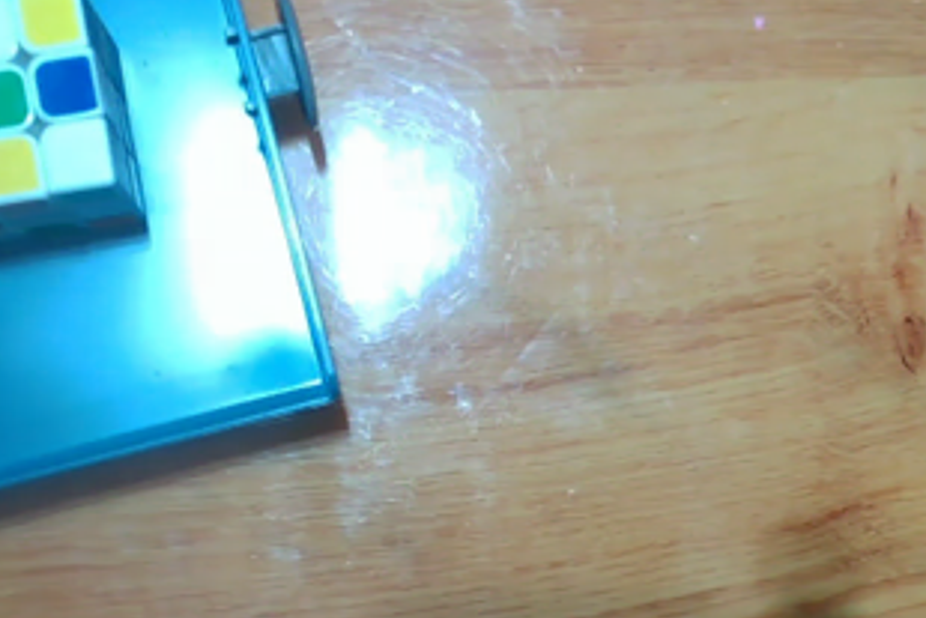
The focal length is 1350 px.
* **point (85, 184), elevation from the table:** 2.3 inches
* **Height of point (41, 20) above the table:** 2.3 inches
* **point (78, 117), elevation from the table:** 2.4 inches
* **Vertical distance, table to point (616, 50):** 0.0 inches
